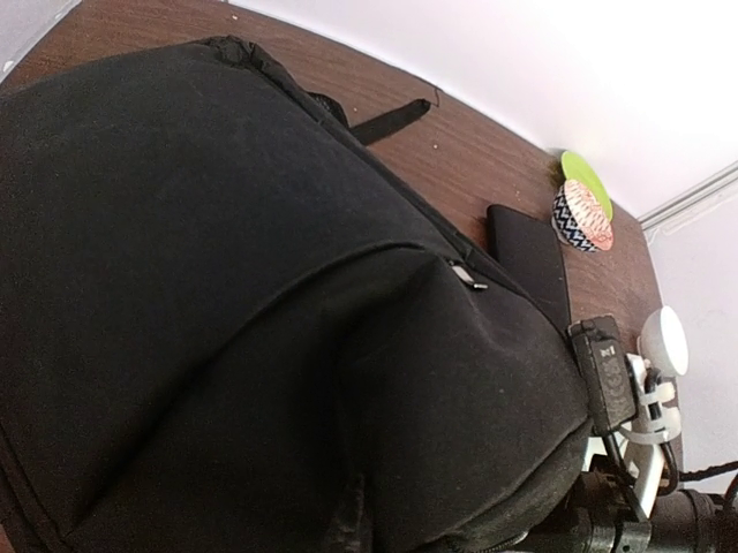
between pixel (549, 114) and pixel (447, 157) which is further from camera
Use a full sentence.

Comparing how far pixel (549, 114) and pixel (447, 157) are from the camera, the farther is pixel (549, 114).

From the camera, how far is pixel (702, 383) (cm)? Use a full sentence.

The estimated depth of pixel (702, 383) from the camera is 59.4 cm.

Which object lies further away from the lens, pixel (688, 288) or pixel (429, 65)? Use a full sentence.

In this photo, of pixel (688, 288) and pixel (429, 65), the more distant one is pixel (688, 288).

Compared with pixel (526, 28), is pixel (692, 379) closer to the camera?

No.

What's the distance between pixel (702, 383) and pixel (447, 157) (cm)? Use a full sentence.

From pixel (702, 383) to pixel (447, 157) it is 69.8 cm.

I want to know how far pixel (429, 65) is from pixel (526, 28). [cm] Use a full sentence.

Between pixel (429, 65) and pixel (526, 28), the distance is 15.7 cm.

